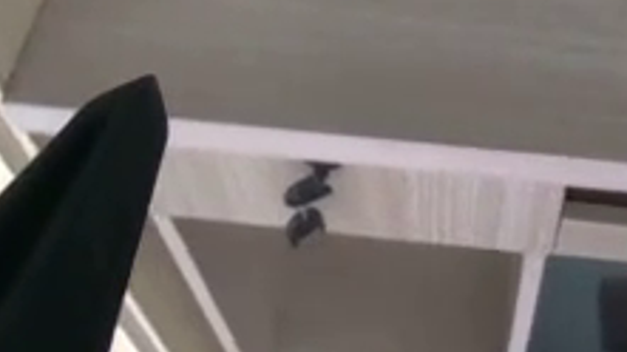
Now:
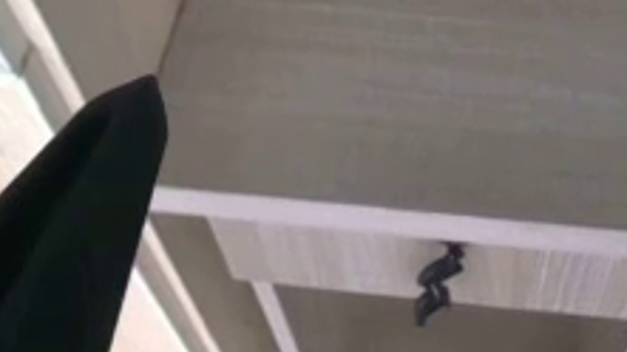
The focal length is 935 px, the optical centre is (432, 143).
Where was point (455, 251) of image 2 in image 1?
[320, 171]
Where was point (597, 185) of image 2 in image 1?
[451, 107]
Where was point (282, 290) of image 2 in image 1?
[179, 224]
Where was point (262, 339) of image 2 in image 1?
[178, 284]
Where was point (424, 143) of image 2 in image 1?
[291, 68]
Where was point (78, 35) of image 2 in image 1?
out of view
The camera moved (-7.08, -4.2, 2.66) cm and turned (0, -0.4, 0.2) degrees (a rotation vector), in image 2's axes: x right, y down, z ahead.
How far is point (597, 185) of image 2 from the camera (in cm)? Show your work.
Same point in image 1: (451, 107)
Lens distortion: small
Without the rotation = (451, 107) rotated by (0, 0.4, -0.2) degrees = (457, 107)
Shift in x = 457 - 597 = -140 px
Pixels from centre = 457 - 432 = 25 px
Depth = (focal length * move right - pixels from centre * move ahead) / shift = (935 * (-7.08) - 25 * 2.66) / (-140) = (-6619.8 - 66.5) / (-140) = -6686.3 / (-140) = 47.8 cm
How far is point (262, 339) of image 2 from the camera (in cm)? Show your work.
Same point in image 1: (178, 284)
Lens distortion: small
Without the rotation = (178, 284) rotated by (0, 0.4, -0.2) degrees = (185, 285)
Shift in x = 185 - 262 = -77 px
Pixels from centre = 185 - 432 = -247 px
Depth = (focal length * move right - pixels from centre * move ahead) / shift = (935 * (-7.08) - (-247) * 2.66) / (-77) = (-6619.8 - (-657.02)) / (-77) = -5962.78 / (-77) = 77.4 cm
